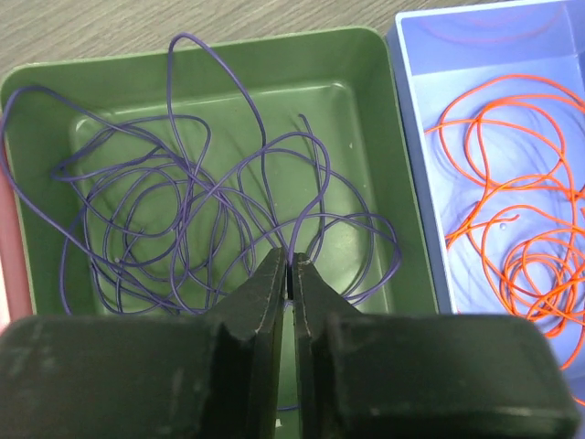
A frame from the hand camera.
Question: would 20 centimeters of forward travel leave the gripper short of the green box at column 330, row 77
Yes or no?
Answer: no

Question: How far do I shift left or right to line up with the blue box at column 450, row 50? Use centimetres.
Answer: 9.2 centimeters right

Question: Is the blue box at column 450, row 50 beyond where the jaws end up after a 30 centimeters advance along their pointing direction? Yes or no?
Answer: no

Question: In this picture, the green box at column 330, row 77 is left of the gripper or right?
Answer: right

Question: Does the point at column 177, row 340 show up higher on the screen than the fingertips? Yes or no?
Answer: no

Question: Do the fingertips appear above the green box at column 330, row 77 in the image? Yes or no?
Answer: no

